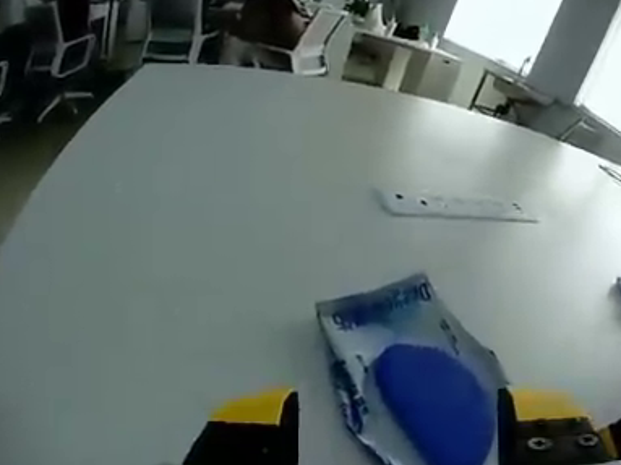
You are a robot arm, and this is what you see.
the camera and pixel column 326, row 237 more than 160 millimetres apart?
Yep.
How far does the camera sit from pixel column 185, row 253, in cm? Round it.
29 centimetres.
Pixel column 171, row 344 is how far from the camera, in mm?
223 millimetres.
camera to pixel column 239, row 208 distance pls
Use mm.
358 millimetres.
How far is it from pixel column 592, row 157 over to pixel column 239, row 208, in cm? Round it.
159 centimetres.
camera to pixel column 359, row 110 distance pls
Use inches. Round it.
27 inches.
